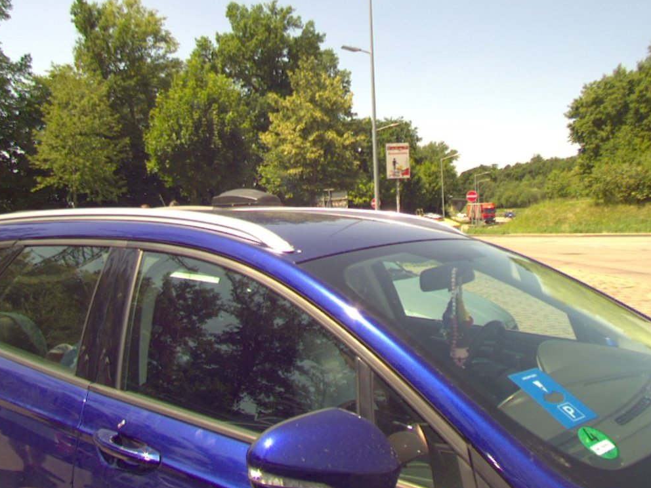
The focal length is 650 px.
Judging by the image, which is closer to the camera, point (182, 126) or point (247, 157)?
point (182, 126)

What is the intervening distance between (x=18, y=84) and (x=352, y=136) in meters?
28.0

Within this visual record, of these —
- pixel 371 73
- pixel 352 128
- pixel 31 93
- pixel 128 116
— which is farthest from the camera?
pixel 128 116

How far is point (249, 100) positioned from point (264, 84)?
2872mm

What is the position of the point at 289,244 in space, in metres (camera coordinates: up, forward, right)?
(0.00, 2.58, -0.15)

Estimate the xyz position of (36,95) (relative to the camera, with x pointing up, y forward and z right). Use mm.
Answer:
(8793, 38359, -17685)

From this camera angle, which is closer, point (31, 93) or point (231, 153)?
point (231, 153)

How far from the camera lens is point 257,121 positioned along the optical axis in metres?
67.9

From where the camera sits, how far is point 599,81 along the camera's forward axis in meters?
50.9

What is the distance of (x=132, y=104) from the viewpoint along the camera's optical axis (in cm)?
4494

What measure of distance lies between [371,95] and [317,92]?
324 centimetres

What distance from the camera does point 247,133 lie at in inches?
1393

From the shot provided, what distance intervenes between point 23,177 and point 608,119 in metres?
39.2

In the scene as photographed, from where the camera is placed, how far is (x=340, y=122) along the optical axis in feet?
80.1

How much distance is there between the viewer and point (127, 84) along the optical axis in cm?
4201

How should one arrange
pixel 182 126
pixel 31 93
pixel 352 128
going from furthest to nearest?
1. pixel 31 93
2. pixel 182 126
3. pixel 352 128

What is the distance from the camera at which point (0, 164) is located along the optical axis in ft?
128

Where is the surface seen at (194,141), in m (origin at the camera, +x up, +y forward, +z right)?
(5.24, 33.66, -6.90)

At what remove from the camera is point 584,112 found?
48928 millimetres

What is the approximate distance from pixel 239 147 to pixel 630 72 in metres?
32.8

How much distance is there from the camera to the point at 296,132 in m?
24.0

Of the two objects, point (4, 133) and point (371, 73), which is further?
point (4, 133)

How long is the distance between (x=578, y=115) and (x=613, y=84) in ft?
10.2
